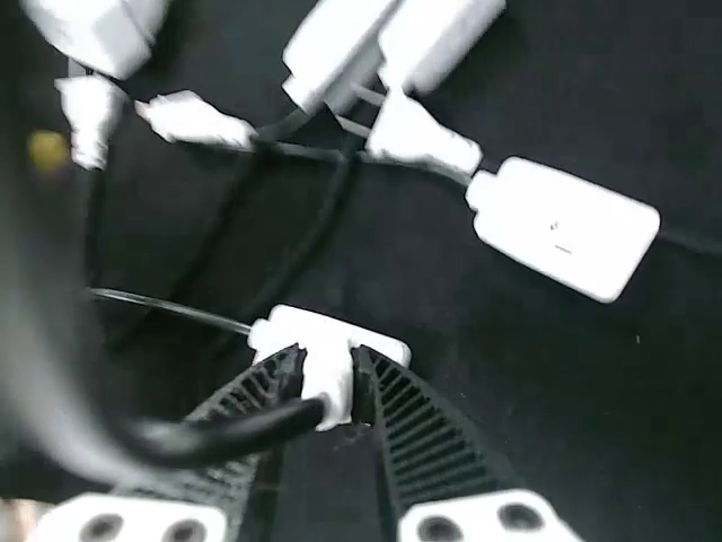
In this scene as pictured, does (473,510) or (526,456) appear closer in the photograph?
(473,510)

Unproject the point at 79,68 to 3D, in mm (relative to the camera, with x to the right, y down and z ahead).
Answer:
(-125, -89, 234)

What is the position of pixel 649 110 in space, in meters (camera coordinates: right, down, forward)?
(0.096, -0.050, 0.168)

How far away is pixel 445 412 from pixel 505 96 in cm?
12.4

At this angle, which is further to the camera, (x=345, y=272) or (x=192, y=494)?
(x=345, y=272)

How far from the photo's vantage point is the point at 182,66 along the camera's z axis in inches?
8.51

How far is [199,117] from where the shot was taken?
209 mm

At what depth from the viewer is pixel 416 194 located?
18.6 cm

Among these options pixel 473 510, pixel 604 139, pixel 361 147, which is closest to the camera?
pixel 473 510

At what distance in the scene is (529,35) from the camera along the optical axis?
7.03 inches

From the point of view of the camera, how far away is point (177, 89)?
0.709 ft

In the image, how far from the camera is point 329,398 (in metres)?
0.12

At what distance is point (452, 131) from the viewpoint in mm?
184

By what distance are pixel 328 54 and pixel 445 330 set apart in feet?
0.35

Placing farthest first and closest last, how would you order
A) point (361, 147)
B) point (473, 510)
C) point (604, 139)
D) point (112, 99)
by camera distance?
1. point (112, 99)
2. point (361, 147)
3. point (604, 139)
4. point (473, 510)

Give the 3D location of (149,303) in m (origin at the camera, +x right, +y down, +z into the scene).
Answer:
(-0.085, 0.016, 0.214)

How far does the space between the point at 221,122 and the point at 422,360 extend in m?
0.12

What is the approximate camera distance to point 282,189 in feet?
0.66

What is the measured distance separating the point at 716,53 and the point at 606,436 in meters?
0.13

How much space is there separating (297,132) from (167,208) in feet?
0.21

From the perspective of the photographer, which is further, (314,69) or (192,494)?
(314,69)

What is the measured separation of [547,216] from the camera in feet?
0.53

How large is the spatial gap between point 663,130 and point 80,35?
0.23m
